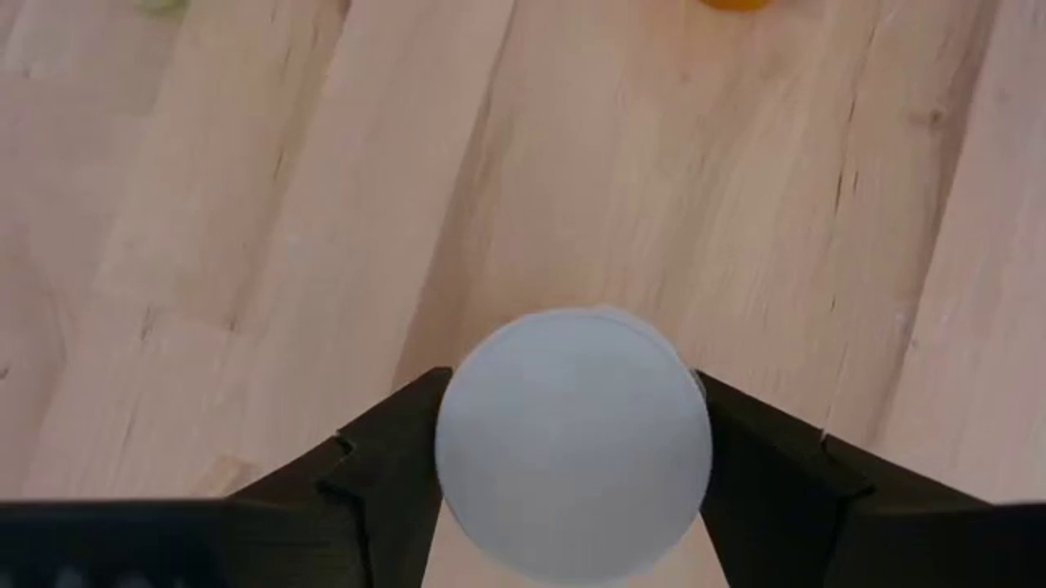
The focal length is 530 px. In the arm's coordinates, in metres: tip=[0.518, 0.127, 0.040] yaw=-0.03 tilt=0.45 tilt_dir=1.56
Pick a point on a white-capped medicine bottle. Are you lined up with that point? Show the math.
White-capped medicine bottle: pixel (574, 443)
Spot straight below the gripper: (573, 387)
Gap right in the picture ≈ -0.002 m
Gap up in the picture ≈ -0.007 m
Picture right, in the arm's axes = (cos(yaw), sin(yaw)) = (cos(-0.03), sin(-0.03)) = (1.000, -0.030)
Picture up, in the arm's axes = (-sin(yaw), cos(yaw)) = (0.030, 1.000)
Move = gap right * picture right + gap up * picture up = -0.002 * (1.000, -0.030) + (-0.007) * (0.030, 1.000) = (-0.002, -0.007) m
Target = tip + move = (0.518, 0.127) + (-0.002, -0.007) = (0.516, 0.120) m
Distance to move = sqrt((-0.002)^2 + (-0.007)^2) = 0.007 m
Lined up (within 0.02 m)? 0.007 < 0.02, so yes
